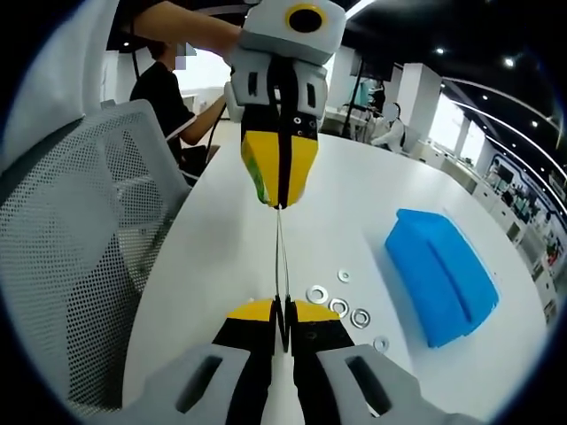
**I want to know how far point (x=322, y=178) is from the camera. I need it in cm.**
The estimated depth of point (x=322, y=178) from the camera is 34.7cm.

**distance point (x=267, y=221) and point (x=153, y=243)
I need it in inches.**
From point (x=267, y=221) to point (x=153, y=243) it is 5.8in.

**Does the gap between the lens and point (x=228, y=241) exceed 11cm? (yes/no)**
yes

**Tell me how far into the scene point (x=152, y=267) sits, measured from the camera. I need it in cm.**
The camera sees point (x=152, y=267) at a depth of 14.4cm.

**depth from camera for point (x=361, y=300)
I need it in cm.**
Point (x=361, y=300) sits 15.5cm from the camera.

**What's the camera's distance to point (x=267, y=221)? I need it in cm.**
The camera sees point (x=267, y=221) at a depth of 22.5cm.

